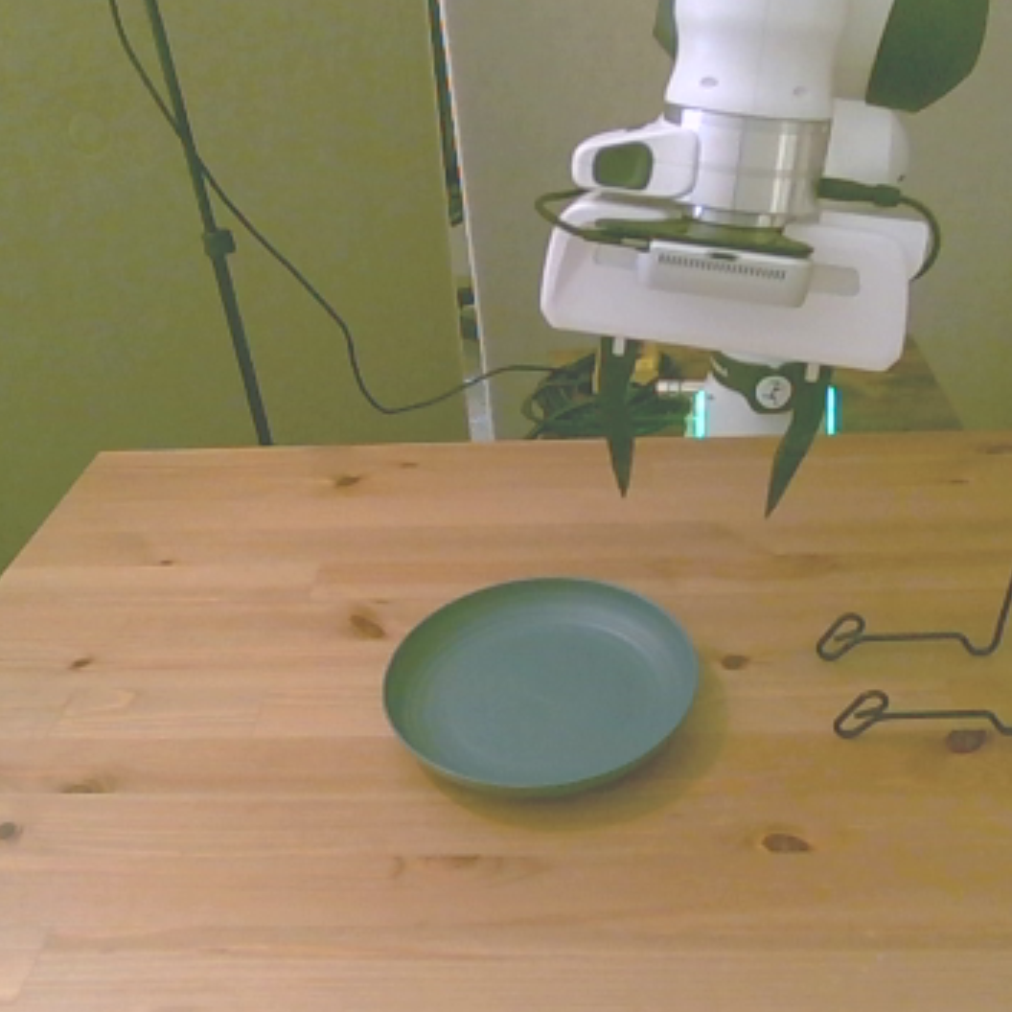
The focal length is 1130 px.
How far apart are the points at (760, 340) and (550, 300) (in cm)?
11.7
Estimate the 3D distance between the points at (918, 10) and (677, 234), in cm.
17.1
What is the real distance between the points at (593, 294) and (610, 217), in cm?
4.4
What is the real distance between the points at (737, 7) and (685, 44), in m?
0.038
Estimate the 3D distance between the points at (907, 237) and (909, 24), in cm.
11.3
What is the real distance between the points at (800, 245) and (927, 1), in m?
0.143
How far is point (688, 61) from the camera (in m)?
0.556
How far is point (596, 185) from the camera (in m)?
0.580
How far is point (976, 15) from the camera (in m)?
0.599
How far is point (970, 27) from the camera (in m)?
0.600
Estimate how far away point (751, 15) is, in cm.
52.5
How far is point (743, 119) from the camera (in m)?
0.544
